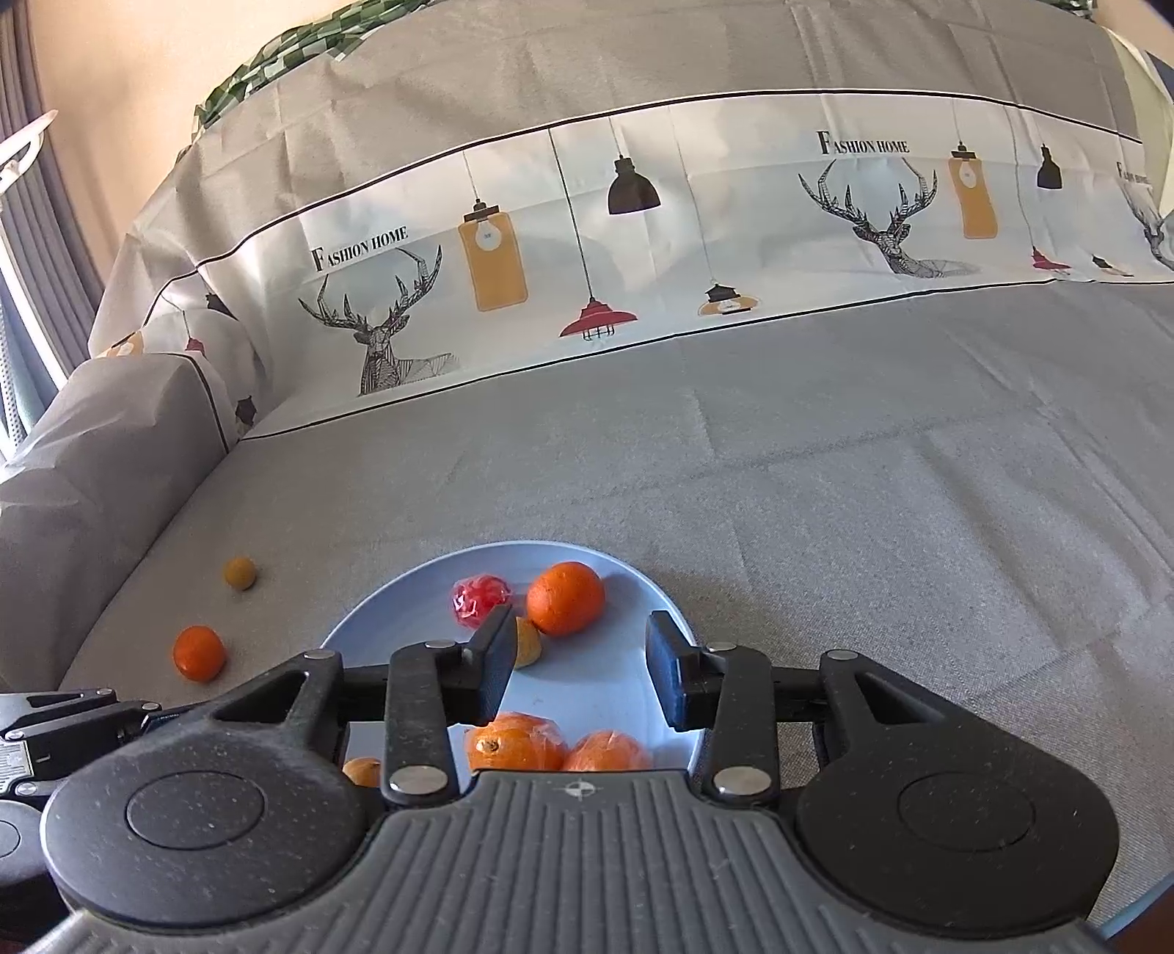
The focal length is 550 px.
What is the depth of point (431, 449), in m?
0.447
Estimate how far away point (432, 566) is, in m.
0.292
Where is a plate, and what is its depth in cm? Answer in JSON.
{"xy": [588, 680], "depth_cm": 24.3}
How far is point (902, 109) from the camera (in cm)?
45.2
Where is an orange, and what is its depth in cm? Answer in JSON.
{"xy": [564, 601], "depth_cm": 24.8}
